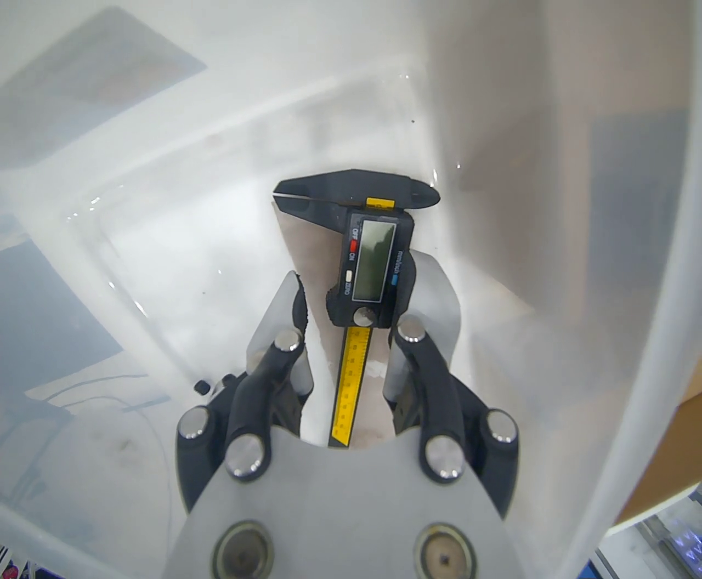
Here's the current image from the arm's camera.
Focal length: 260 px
**Question:** Distance of the spot at (396, 54) from camera < 2 inches?
**Answer:** No

**Question:** What is the depth value of the digital caliper at (374, 264)?
**Answer:** 4.3 inches

**Question:** Find the distance between the spot at (362, 430) and the camera.
**Answer:** 7.6 inches

